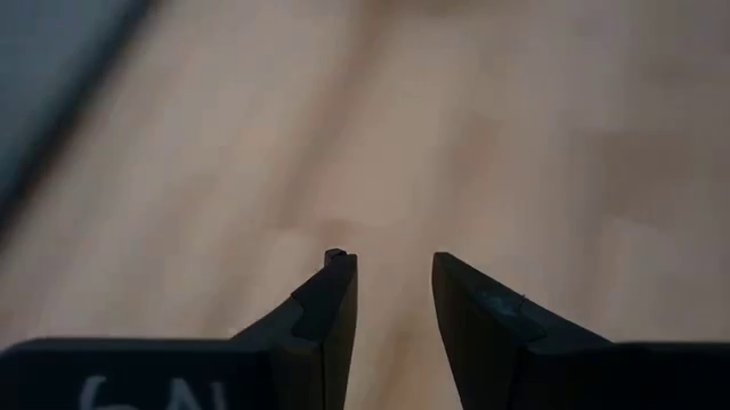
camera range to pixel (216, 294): 32.6 cm.
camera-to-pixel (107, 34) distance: 41.9 cm.
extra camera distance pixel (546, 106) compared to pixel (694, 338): 7.1 cm.
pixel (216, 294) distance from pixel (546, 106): 34.8 cm.
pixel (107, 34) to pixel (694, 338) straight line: 63.6 cm.
